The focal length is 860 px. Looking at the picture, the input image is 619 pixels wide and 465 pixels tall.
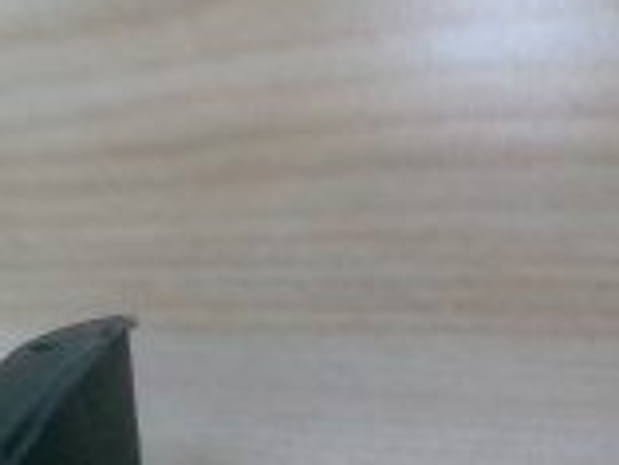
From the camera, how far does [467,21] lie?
15.3 cm

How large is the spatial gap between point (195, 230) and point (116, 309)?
0.017 m

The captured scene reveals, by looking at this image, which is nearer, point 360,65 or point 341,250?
point 341,250

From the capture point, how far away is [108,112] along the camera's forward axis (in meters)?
0.148

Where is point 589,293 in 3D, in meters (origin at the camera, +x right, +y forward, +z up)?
(0.040, 0.120, -0.009)

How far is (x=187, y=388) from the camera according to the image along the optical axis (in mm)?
118

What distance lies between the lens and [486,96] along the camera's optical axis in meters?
0.143

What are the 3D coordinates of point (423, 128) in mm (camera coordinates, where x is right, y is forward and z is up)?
(19, 140, 17)

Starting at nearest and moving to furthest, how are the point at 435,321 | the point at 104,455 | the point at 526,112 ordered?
the point at 104,455 < the point at 435,321 < the point at 526,112

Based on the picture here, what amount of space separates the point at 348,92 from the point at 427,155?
0.019 m

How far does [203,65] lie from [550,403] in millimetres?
83

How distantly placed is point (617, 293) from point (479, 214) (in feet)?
0.078

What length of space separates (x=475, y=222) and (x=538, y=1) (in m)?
0.050

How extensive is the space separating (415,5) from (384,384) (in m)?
0.074

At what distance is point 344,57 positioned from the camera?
0.495ft

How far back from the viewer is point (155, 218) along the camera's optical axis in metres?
0.135

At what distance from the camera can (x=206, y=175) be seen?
0.454 feet

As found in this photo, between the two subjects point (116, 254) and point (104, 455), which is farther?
point (116, 254)

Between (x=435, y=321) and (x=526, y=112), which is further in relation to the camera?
(x=526, y=112)

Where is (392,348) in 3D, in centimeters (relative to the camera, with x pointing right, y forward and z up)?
(1.2, 11.8, -1.6)

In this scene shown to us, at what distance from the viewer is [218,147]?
142 millimetres

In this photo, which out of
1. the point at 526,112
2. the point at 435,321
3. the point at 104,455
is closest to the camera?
the point at 104,455

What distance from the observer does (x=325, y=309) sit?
0.123 m
